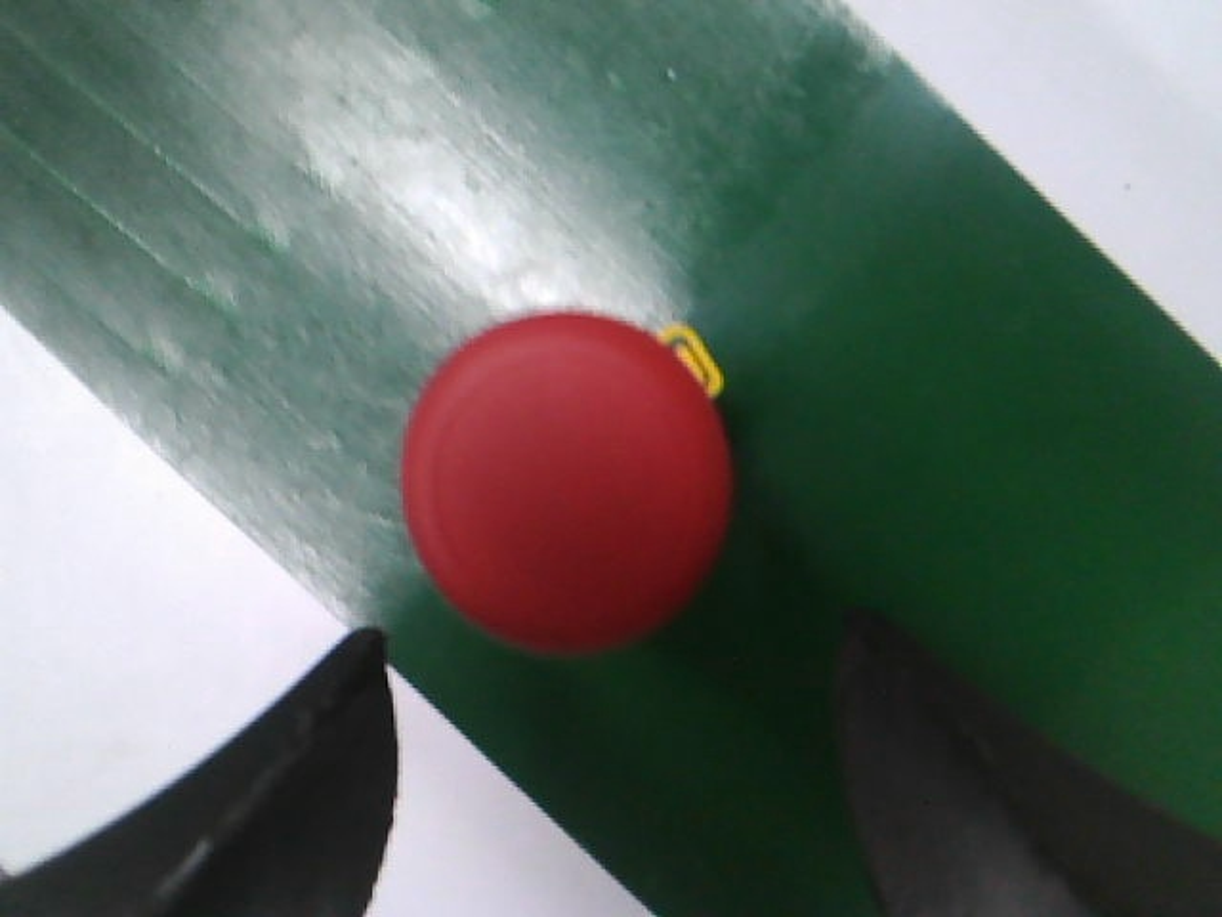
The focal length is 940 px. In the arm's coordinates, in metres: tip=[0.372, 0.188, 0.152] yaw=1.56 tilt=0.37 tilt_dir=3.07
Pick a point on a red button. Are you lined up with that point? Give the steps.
Red button: pixel (566, 453)
Going straight down, the gripper lands at: (617, 608)
Gap right in the picture ≈ -0.007 m
Gap up in the picture ≈ 0.030 m
Picture right, in the arm's axes = (cos(yaw), sin(yaw)) = (cos(1.56), sin(1.56)) = (0.011, 1.000)
Picture up, in the arm's axes = (-sin(yaw), cos(yaw)) = (-1.000, 0.011)
Move = gap right × picture right + gap up × picture up = -0.007 × (0.011, 1.000) + 0.030 × (-1.000, 0.011) = (-0.030, -0.007) m
Goal = tip + move = (0.372, 0.188) + (-0.030, -0.007) = (0.342, 0.181) m
Length of the move = √((-0.030)² + (-0.007)²) = 0.031 m
Lined up (within 0.02 m)? 0.031 ≥ 0.02, so no
